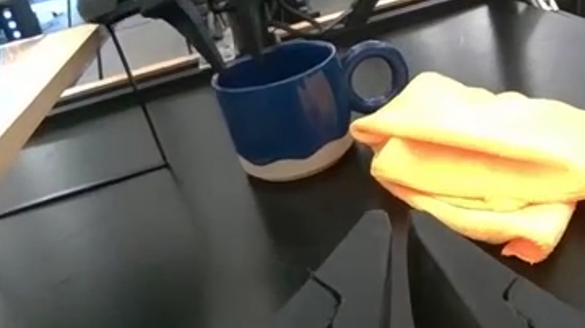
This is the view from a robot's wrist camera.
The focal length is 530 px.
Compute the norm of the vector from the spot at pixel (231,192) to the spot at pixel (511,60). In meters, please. around 0.309 m
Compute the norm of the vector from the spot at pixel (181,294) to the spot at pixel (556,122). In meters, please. around 0.266 m
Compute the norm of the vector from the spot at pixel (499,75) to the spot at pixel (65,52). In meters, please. around 0.374 m
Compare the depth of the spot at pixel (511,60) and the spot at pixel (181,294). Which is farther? the spot at pixel (511,60)
